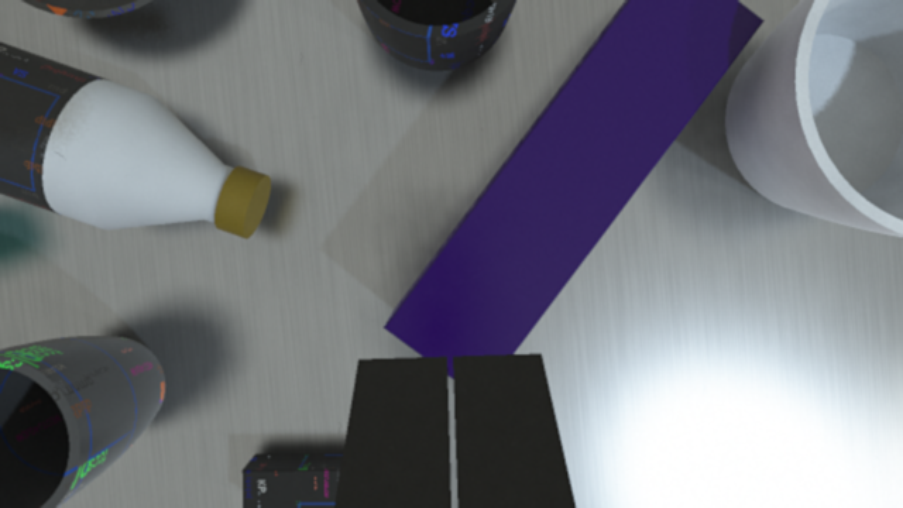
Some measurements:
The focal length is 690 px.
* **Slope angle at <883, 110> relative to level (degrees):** 0 degrees
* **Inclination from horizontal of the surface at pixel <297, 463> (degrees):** 89 degrees
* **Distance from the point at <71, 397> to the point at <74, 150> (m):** 0.098 m
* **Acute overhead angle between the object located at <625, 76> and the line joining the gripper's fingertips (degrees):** 51 degrees
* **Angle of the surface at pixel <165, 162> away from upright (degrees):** 60 degrees
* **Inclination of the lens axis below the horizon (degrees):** 88 degrees
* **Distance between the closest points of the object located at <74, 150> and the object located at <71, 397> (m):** 0.048 m
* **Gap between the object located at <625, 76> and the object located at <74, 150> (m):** 0.072 m
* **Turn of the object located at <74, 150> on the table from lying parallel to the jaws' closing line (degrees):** 21 degrees
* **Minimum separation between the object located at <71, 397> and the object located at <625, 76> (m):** 0.110 m
